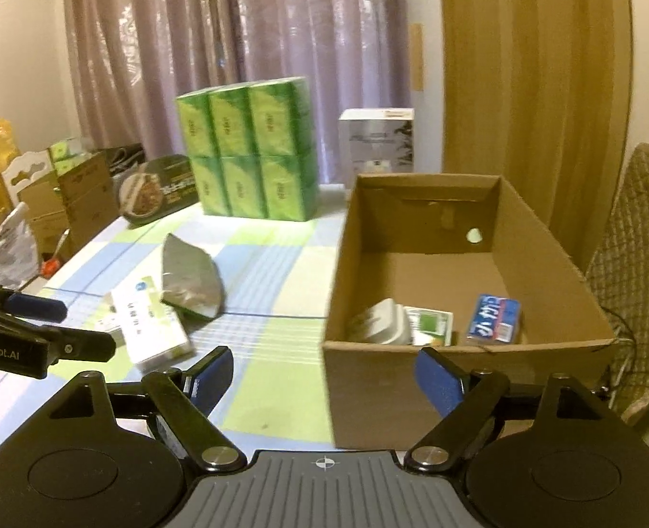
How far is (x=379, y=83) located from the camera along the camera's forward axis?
4.493 feet

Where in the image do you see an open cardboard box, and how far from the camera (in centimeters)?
[402,386], 22.6 centimeters

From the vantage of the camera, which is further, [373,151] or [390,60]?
[390,60]

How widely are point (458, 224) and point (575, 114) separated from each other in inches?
19.42

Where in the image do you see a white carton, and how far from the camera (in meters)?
[149, 319], 0.395 meters

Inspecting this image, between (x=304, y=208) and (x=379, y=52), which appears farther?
(x=379, y=52)

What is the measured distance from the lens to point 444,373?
10.6 cm

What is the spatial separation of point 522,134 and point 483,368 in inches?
26.95

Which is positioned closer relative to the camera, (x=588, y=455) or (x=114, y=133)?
(x=588, y=455)

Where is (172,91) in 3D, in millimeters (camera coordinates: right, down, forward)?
(-729, -831, 1476)

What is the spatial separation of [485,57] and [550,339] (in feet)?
1.986

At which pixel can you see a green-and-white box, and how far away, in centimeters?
(431, 326), 36.0 centimeters

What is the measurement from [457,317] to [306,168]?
372mm

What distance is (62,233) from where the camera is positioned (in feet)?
3.648

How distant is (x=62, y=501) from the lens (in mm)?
34

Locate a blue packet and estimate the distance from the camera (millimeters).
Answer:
(494, 319), 355 millimeters

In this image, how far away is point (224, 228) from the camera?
26.56 inches

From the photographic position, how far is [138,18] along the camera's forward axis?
130.1cm

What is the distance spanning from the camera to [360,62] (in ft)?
4.394

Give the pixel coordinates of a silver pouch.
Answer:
(189, 278)

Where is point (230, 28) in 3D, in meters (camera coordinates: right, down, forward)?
(-0.413, -1.038, 1.300)

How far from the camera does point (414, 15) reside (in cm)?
97.8
